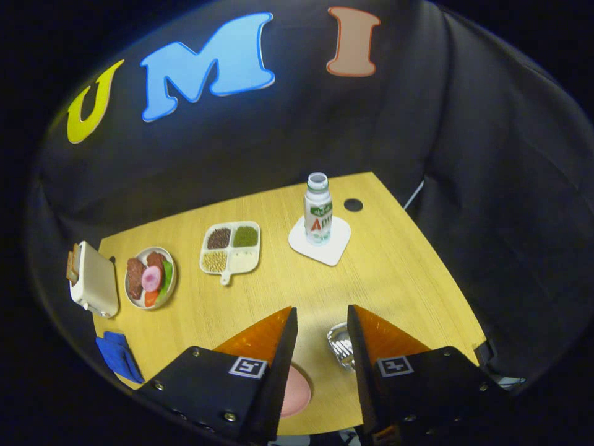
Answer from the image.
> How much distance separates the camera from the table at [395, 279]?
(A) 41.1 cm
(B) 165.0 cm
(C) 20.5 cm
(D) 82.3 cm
(A) 41.1 cm
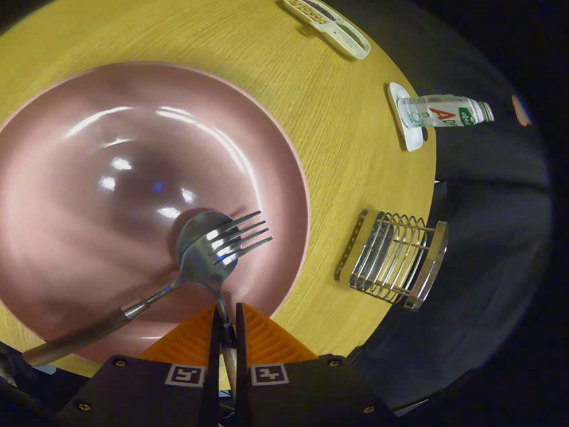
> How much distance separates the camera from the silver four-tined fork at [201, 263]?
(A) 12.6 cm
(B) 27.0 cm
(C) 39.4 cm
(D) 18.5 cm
(A) 12.6 cm
